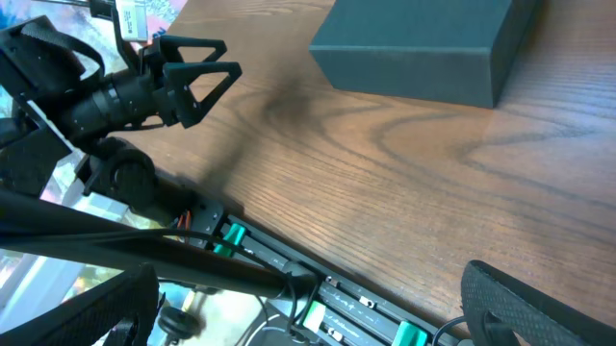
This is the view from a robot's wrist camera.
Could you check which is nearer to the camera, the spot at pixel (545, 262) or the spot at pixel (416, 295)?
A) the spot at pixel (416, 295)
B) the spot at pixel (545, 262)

B

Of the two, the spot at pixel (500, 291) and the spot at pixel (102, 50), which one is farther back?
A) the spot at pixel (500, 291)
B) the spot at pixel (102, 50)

B

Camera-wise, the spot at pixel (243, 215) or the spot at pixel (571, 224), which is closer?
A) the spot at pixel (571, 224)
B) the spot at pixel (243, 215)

A

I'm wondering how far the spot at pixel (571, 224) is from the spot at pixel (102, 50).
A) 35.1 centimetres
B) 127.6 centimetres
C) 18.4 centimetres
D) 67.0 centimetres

B

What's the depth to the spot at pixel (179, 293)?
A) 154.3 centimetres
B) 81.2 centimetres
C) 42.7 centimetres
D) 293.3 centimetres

C

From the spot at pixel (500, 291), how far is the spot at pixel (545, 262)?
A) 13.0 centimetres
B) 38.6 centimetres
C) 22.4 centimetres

C

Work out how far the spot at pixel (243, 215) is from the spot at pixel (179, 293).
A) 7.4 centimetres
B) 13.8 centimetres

B

